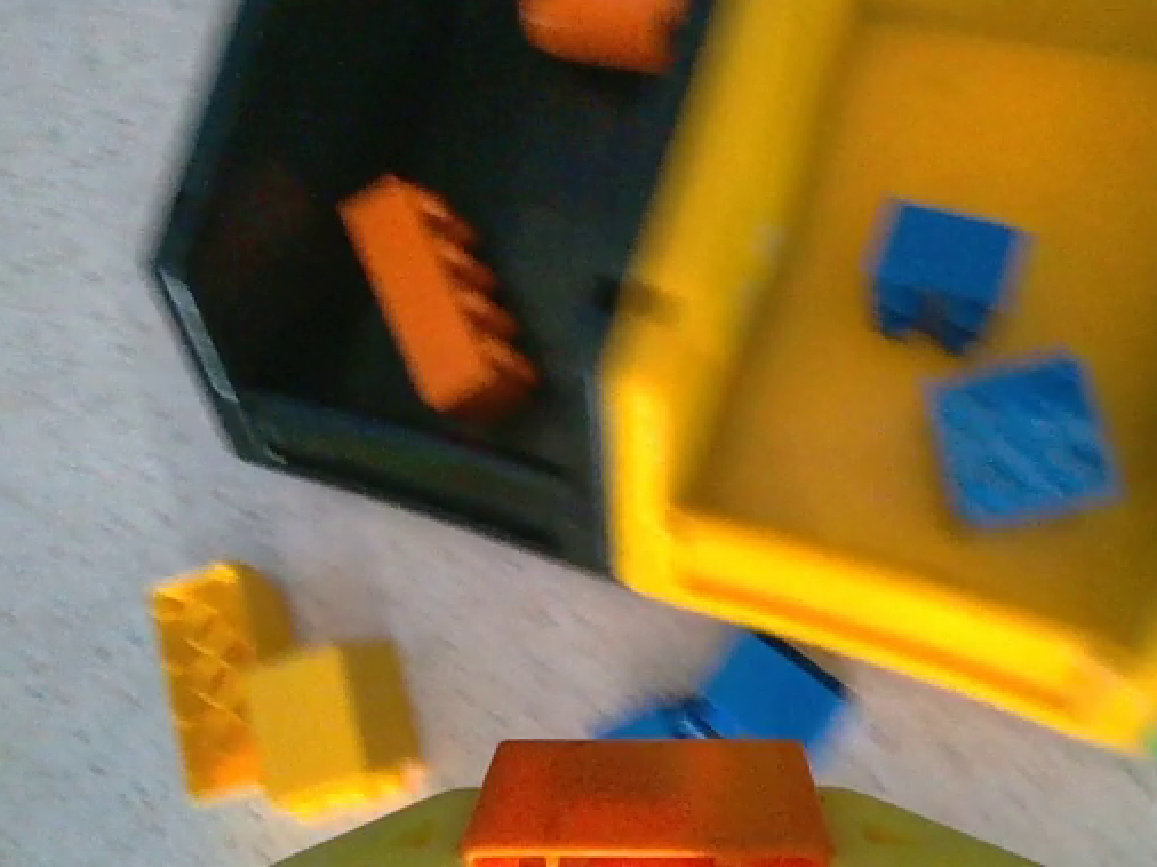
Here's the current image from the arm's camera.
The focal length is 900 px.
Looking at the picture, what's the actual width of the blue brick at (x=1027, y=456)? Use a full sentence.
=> The true width of the blue brick at (x=1027, y=456) is 3.3 cm.
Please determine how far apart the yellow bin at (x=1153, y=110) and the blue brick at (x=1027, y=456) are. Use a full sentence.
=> As the crow flies, the yellow bin at (x=1153, y=110) to the blue brick at (x=1027, y=456) is 10.9 cm.
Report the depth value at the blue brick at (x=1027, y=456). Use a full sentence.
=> The camera sees the blue brick at (x=1027, y=456) at a depth of 18.6 cm.
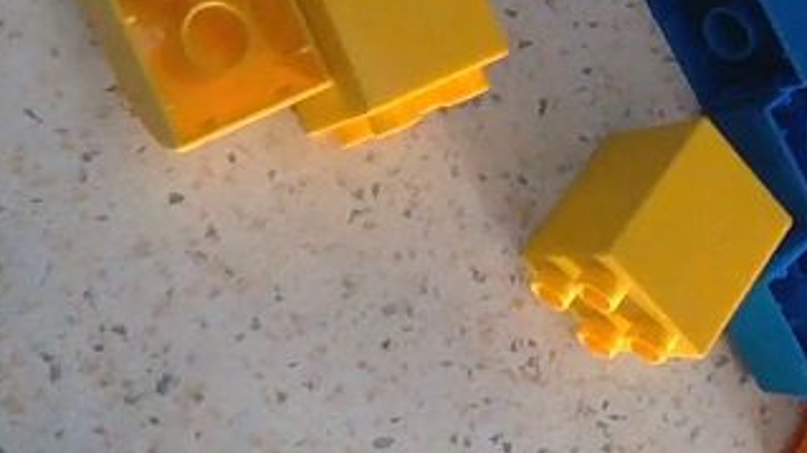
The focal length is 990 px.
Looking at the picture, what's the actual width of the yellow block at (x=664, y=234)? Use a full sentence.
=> The true width of the yellow block at (x=664, y=234) is 4.2 cm.
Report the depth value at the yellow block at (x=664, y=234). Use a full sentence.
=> The camera sees the yellow block at (x=664, y=234) at a depth of 19.4 cm.
